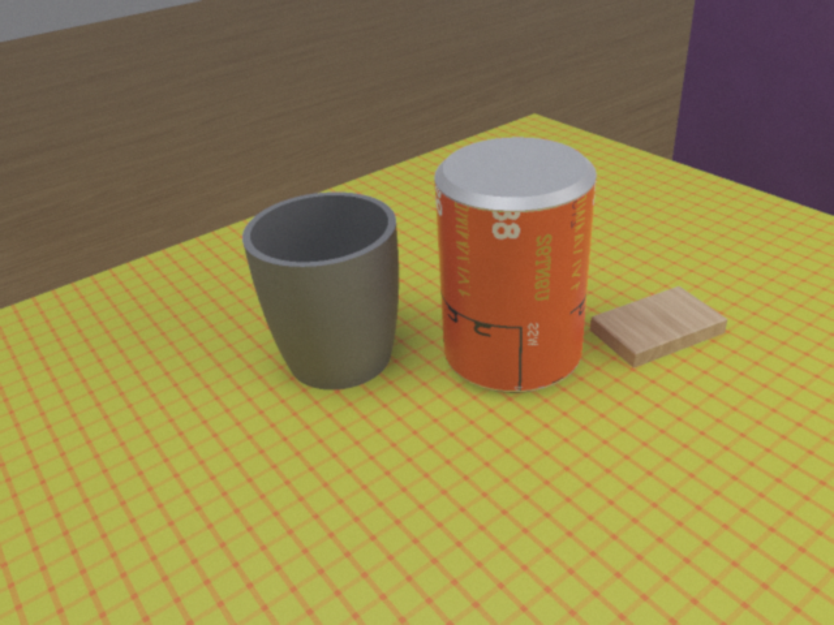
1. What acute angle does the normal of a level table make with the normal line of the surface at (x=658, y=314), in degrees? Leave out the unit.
0
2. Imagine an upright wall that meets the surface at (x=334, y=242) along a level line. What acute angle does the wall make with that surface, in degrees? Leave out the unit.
3
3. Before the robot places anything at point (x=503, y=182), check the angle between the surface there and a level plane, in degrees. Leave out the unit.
0
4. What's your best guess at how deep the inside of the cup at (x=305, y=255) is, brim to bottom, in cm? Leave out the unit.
8
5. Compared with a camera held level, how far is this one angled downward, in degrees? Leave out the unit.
35
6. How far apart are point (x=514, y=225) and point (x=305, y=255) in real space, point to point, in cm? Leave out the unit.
14
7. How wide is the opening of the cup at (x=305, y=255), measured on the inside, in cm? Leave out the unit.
7
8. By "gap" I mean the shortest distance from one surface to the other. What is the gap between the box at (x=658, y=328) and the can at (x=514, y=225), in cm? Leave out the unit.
1
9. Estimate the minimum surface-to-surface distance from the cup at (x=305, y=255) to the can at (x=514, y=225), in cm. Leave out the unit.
2
